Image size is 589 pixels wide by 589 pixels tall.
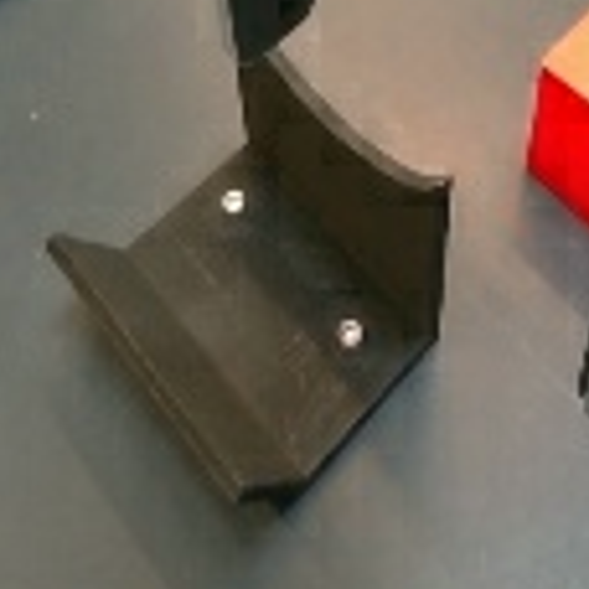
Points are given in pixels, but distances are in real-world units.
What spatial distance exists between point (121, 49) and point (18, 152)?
0.069 metres

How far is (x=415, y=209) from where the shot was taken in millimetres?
296

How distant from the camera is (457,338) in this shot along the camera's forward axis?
1.113 ft

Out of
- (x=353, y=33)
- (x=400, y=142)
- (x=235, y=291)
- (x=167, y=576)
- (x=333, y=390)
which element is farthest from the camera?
(x=353, y=33)

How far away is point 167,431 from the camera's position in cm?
33.2

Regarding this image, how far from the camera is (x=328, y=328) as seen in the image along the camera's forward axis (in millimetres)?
338

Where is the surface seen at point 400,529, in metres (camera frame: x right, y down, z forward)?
(0.041, 0.067, 0.303)

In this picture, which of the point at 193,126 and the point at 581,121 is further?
the point at 193,126

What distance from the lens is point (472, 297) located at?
0.348 meters

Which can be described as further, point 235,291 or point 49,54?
point 49,54

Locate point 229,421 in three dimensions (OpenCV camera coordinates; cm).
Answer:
(-2.3, 3.6, 30.7)

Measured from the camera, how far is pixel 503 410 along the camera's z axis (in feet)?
1.055

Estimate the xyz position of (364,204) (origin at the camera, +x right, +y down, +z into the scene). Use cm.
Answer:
(2.9, -2.7, 32.6)

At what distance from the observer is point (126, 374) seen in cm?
34.6

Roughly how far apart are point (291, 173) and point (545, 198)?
11.8 cm

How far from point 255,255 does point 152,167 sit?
0.237ft

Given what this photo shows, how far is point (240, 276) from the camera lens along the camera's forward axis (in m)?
0.355

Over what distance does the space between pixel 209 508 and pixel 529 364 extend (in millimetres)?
138

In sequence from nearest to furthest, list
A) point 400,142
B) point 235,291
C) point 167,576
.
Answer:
1. point 167,576
2. point 235,291
3. point 400,142

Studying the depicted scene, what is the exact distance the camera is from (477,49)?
0.419 meters

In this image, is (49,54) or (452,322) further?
(49,54)

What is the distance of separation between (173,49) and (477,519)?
24.9 cm

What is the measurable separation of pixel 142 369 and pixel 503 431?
0.464 ft
